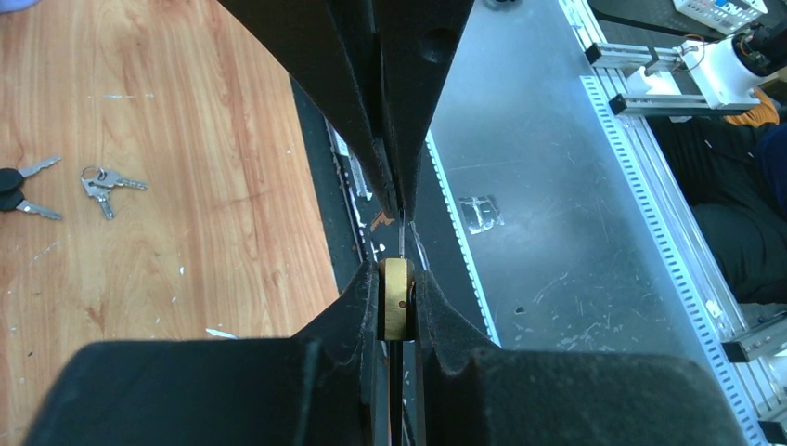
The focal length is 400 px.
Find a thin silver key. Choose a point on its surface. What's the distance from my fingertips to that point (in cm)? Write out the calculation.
Where the fingertips would meet: pixel (398, 277), depth ≈ 14.9 cm
Thin silver key: pixel (96, 192), depth ≈ 35.5 cm
Ahead = object depth − fingertip depth = 35.5 − 14.9 = 20.6 cm
Right of the fingertips ≈ -27.1 cm
Down from the fingertips ≈ -4.9 cm
Total distance = √(ahead² + right² + down²) = √(20.6² + (-27.1)² + (-4.9)²) = 34.4 cm
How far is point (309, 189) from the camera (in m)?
0.436
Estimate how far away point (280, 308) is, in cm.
38.1
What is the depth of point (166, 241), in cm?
36.5
